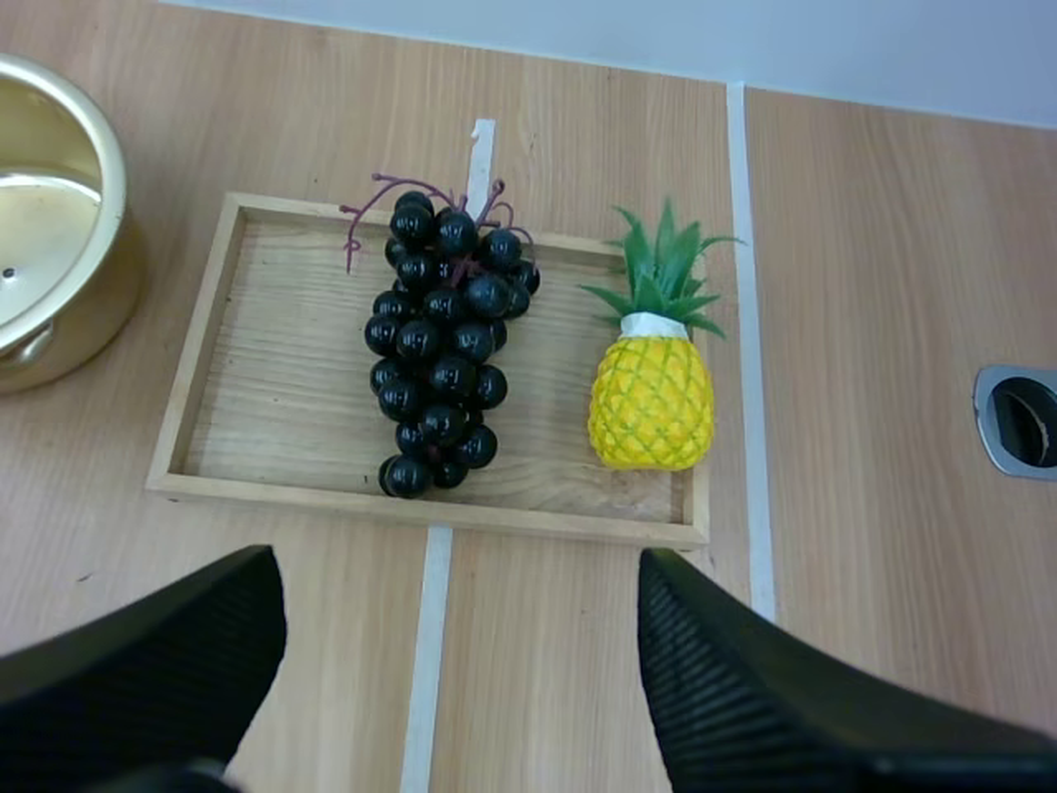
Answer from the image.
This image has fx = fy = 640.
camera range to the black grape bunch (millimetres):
287
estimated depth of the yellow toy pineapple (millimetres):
280
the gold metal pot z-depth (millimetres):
332
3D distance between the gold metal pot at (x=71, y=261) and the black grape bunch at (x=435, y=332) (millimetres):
208
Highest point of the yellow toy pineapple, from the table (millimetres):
73
